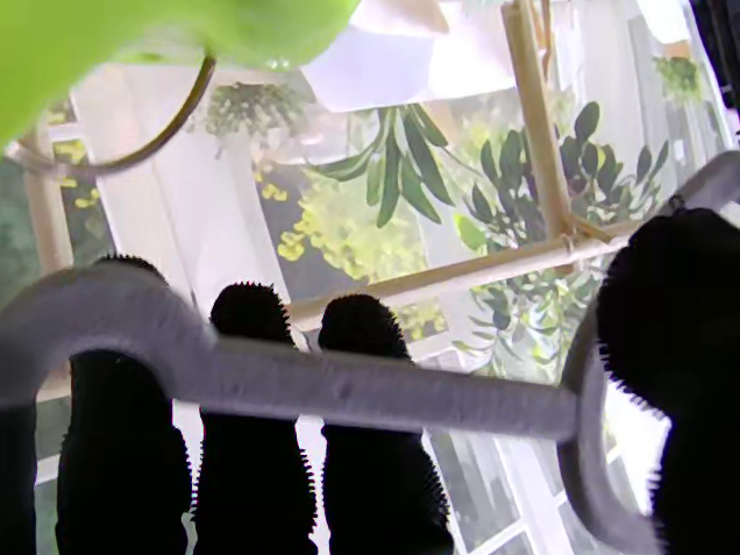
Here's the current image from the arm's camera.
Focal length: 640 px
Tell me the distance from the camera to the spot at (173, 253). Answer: 17.5 inches
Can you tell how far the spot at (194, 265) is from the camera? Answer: 17.8 inches
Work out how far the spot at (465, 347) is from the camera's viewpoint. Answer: 24.8 inches
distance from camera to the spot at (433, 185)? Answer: 25.3 inches
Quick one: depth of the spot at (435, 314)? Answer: 23.7 inches
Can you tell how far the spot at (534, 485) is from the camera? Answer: 25.2 inches
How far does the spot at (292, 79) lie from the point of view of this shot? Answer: 21.8 inches
